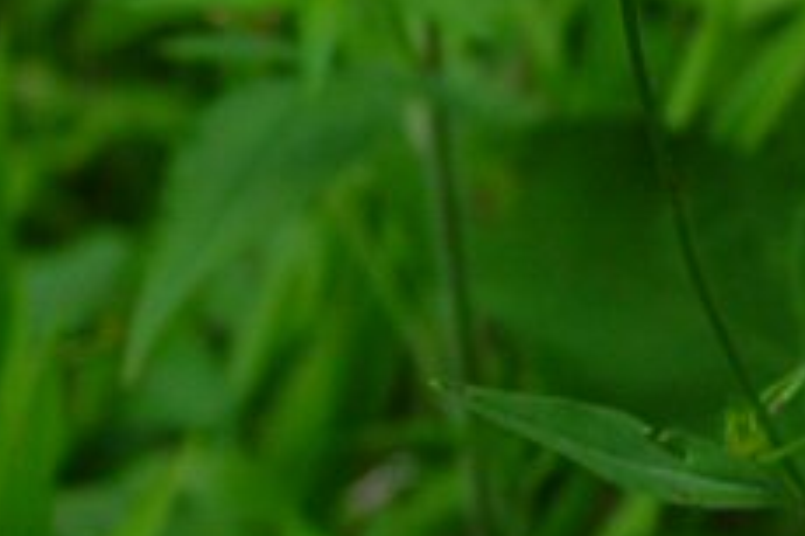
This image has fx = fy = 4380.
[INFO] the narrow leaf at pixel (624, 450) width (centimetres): 0.8
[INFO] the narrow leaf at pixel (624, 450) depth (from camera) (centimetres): 49.7
